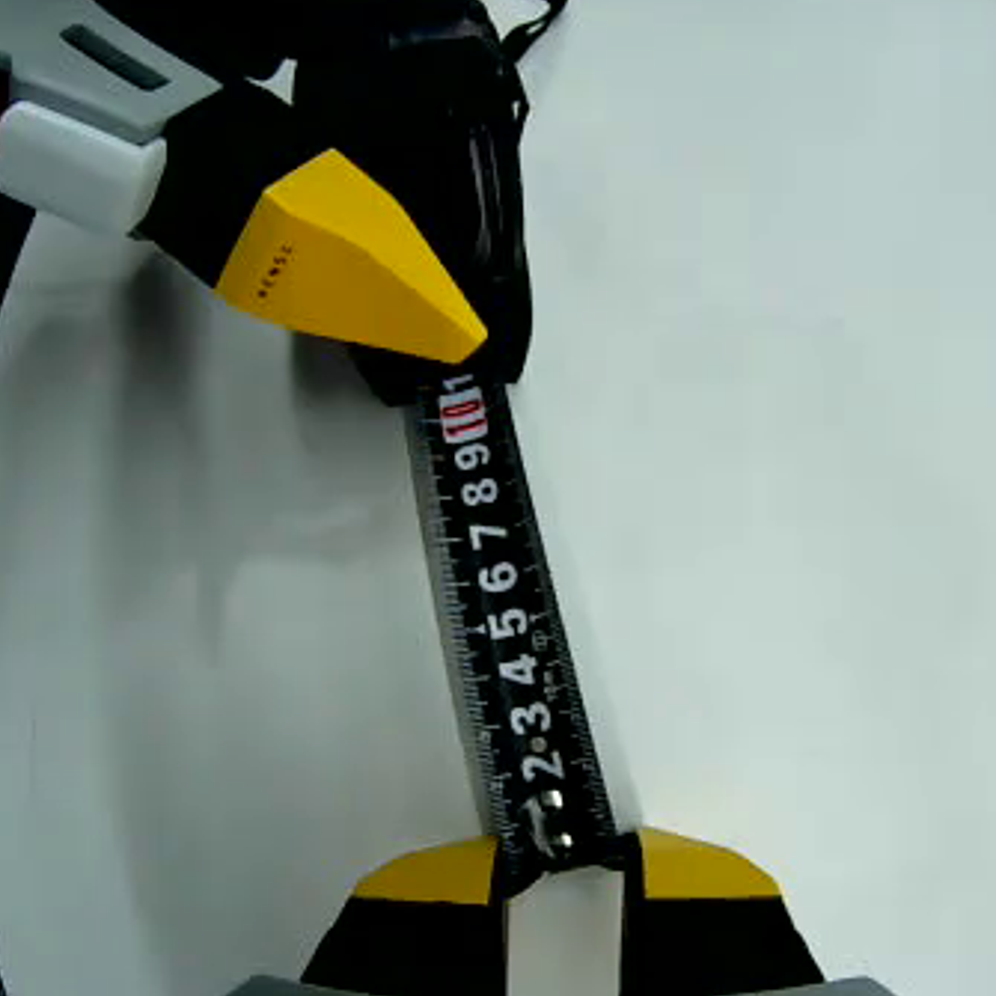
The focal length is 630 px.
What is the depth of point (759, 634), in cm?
14.1
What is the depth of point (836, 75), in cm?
21.3
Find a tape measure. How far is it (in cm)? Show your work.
Pixel: (509, 658)
Edge pixels: (445, 643), (558, 615)
Span in the image = sqrt((558 - 445)^2 + (643 - 615)^2) = 116 px
Real span: about 2.4 cm
Distance from the camera = focal length * real span / span in the image = 630 * 2.4 / 116 = 13.0 cm
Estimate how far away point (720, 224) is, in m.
0.18
